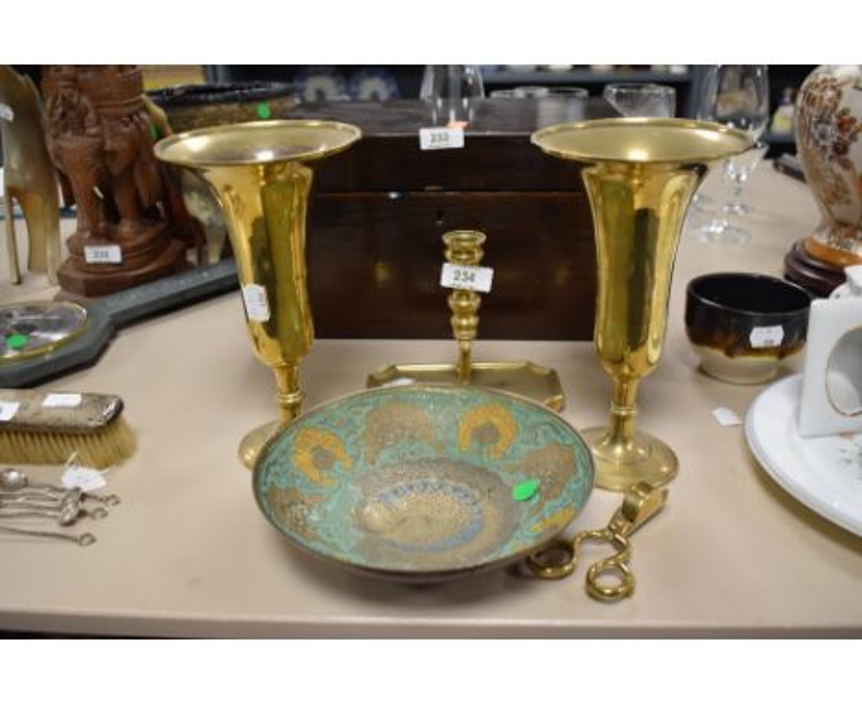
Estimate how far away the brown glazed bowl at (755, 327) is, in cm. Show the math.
Opposite edges: (684, 321), (808, 321)
Physical span ≈ 14.2 cm
Apparent span = 808 − 684 = 124 px
Focal length ≈ 780 px
Depth = focal length × physical span ÷ apparent span = 780 × 14.2 ÷ 124 = 89.3 cm
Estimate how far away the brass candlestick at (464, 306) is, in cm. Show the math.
Opposite edges: (464, 230), (464, 382)
Physical span ≈ 16.6 cm
Apparent span = 382 − 230 = 152 px
Depth = focal length × physical span ÷ apparent span = 780 × 16.6 ÷ 152 = 85.2 cm
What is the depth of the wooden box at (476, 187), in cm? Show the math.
Opposite edges: (294, 114), (611, 114)
Physical span ≈ 39.4 cm
Apparent span = 611 − 294 = 317 px
Depth = focal length × physical span ÷ apparent span = 780 × 39.4 ÷ 317 = 96.9 cm
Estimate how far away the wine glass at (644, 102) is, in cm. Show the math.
Opposite edges: (604, 99), (676, 99)
Physical span ≈ 12.6 cm
Apparent span = 676 − 604 = 72 px
Depth = focal length × physical span ÷ apparent span = 780 × 12.6 ÷ 72 = 136.5 cm
